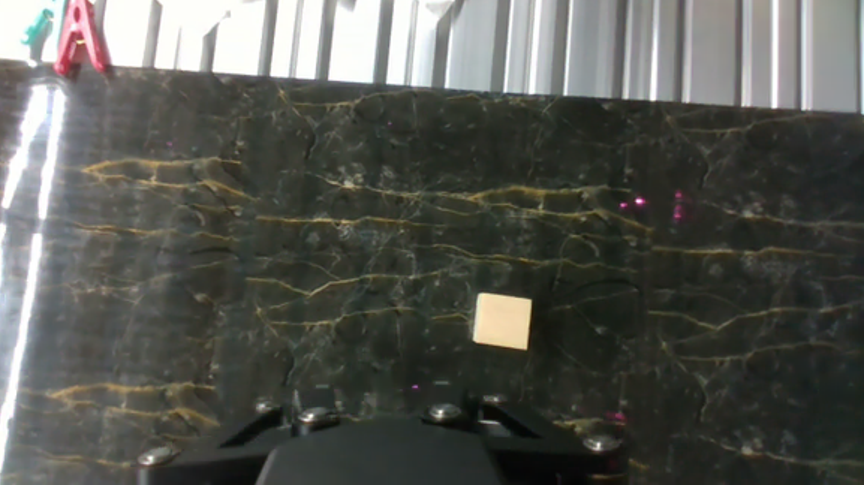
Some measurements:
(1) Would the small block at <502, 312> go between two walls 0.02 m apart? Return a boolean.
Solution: false
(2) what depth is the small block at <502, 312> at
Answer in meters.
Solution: 0.406
